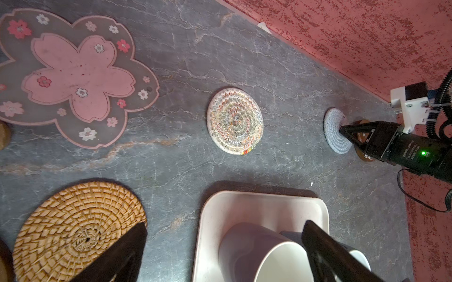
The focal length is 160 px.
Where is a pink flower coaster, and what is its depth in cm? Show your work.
Location: (74, 80)
Endpoints: (70, 141), (83, 17)
Size in the image = sqrt((83 - 70)^2 + (141 - 17)^2) = 125 px
Real size ≈ 14.1 cm
Depth = focal length * real size / size in the image = 160 * 14.1 / 125 = 18.0 cm
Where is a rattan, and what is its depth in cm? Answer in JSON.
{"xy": [88, 214], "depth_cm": 16.7}
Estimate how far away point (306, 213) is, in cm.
30.8
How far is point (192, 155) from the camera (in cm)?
22.8
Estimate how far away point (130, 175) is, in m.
0.193
